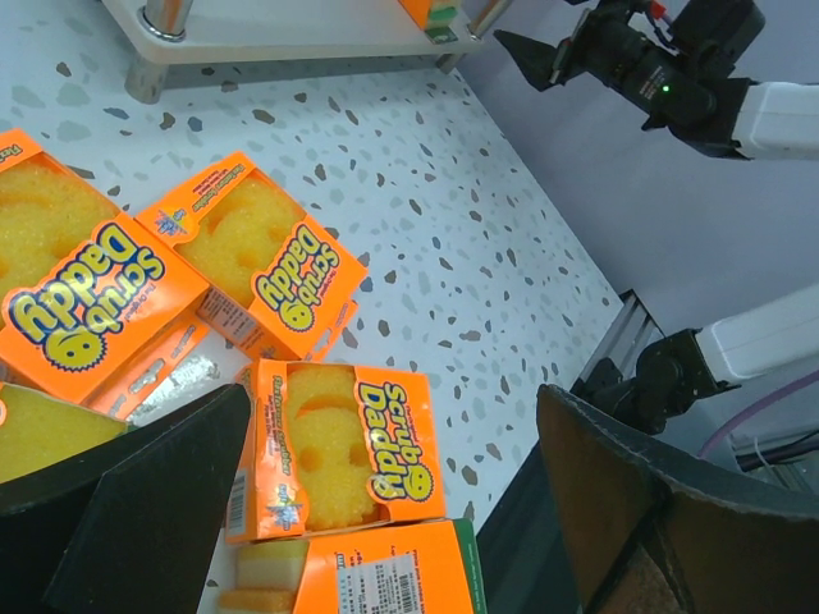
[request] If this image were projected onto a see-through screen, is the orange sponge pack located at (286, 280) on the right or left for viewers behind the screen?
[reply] Right.
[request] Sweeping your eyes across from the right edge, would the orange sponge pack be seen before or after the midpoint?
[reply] After.
